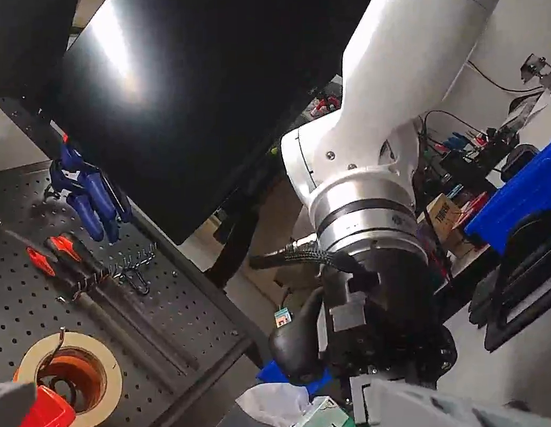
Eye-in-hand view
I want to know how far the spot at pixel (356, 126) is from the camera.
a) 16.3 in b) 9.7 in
a)
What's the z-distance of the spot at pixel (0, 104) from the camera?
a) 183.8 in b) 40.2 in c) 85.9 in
b)
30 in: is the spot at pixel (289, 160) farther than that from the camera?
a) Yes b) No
b)
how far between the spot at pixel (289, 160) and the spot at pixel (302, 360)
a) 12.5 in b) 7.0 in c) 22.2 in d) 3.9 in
b)
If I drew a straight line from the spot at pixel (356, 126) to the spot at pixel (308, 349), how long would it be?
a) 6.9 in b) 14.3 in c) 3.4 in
a)
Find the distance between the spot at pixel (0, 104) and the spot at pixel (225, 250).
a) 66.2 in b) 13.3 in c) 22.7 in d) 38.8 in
c)
